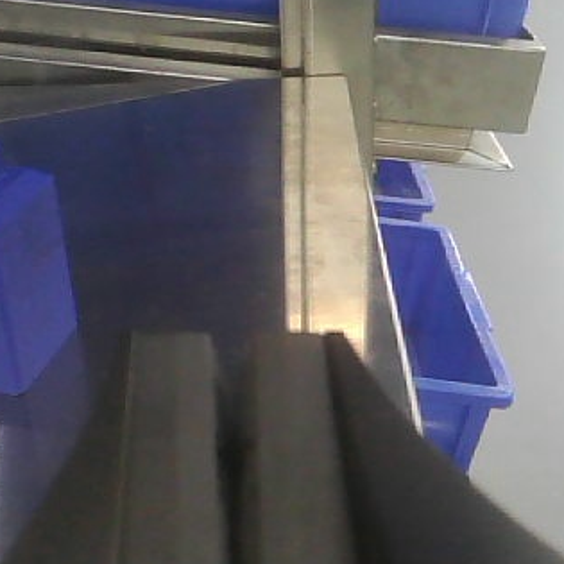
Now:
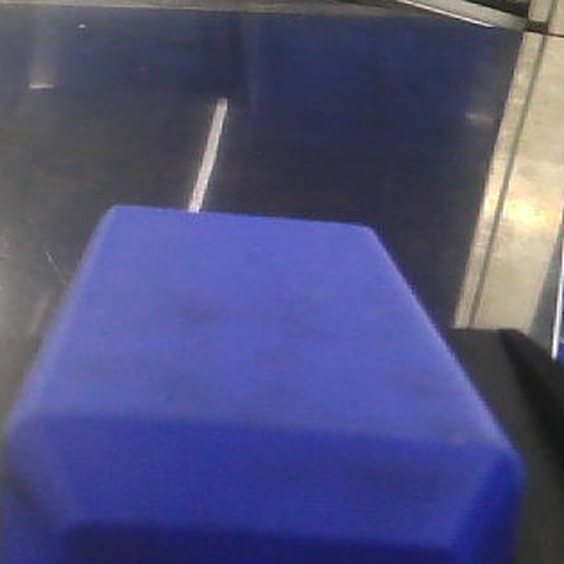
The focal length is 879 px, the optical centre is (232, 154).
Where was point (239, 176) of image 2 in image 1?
out of view
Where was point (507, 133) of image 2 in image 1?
[291, 167]
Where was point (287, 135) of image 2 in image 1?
hidden
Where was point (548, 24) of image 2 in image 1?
[303, 67]
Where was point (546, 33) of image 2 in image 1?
[304, 75]
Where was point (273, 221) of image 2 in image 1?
moved
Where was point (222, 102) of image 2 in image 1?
out of view
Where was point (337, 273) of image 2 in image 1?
out of view
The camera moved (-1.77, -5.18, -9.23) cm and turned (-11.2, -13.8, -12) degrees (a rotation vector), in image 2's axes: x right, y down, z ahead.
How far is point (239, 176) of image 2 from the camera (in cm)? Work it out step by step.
Same point in image 1: out of view, so can't triangulate
Depth by eye ≈ 50.3 cm
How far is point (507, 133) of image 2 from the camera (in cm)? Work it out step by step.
Same point in image 1: (291, 167)
Lens distortion: small
Corrected for the turn = (291, 167) rotated by (11.2, 13.8, 12) degrees = (528, 26)
Disparity in y = 26 − 133 = -107 px
Pixels from centre = 26 − 154 = -128 px
Depth = (focal length × move down − pixels from centre × move ahead) / disparity = (879 × (-5.18) − (-128) × (-9.23)) / (-107) = (-4553.22 − 1181.44) / (-107) = -5734.66 / (-107) = 53.6 cm
